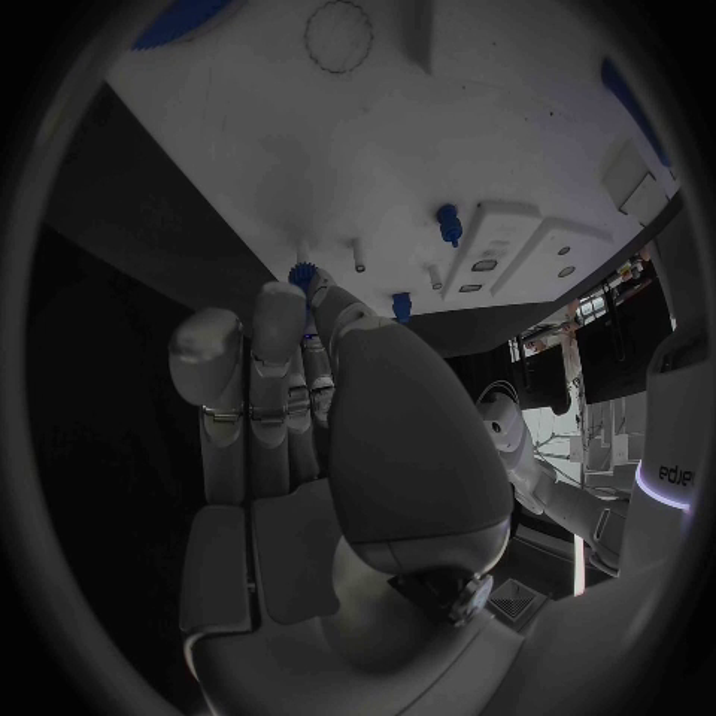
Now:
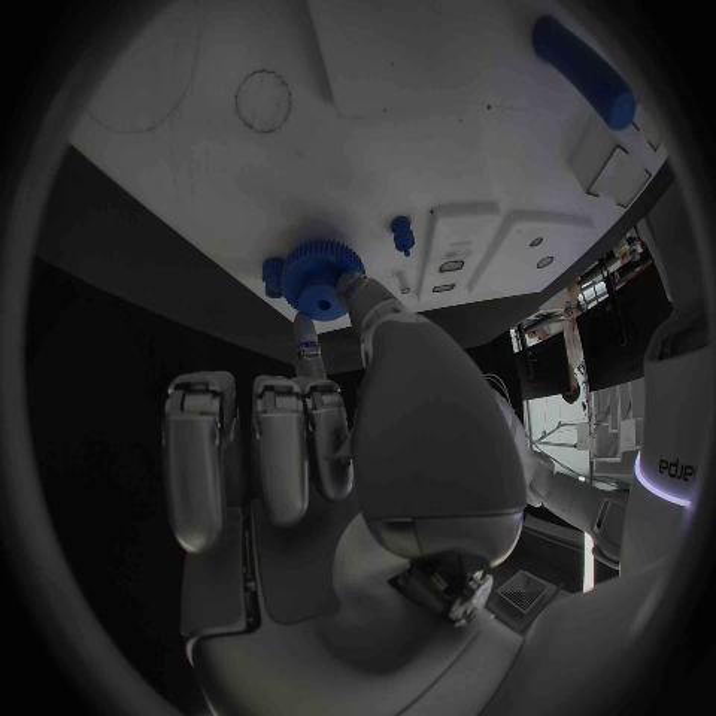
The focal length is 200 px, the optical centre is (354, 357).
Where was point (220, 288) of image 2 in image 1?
[233, 265]
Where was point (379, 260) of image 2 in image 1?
[416, 251]
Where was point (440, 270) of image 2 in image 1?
[473, 269]
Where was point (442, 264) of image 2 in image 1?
[476, 263]
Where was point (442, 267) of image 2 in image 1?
[475, 266]
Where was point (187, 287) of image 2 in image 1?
[195, 260]
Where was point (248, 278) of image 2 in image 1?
[269, 254]
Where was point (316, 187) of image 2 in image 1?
[373, 153]
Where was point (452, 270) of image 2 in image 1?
[484, 270]
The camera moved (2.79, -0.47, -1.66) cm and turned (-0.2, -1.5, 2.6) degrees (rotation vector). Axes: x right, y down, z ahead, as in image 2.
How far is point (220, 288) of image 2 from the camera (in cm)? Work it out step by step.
Same point in image 1: (233, 265)
Lens distortion: too large to triangulate
Estimated depth ≈ 15.7 cm
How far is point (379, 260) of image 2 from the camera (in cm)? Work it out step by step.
Same point in image 1: (416, 251)
Lens distortion: too large to triangulate
Estimated depth ≈ 16.2 cm
